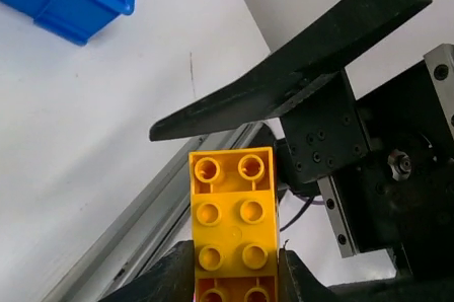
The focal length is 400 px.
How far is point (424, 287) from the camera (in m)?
0.150
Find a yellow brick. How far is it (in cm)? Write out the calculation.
Location: (233, 181)
Edges: (192, 236), (276, 232)
Size in pixels = √((276 - 192)² + (236 - 232)²) = 84 px
True size ≈ 3.1 cm
Depth = focal length · true size / size in pixels = 400 · 3.1 / 84 = 14.8 cm
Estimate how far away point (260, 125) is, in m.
0.649
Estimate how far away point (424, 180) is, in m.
0.162
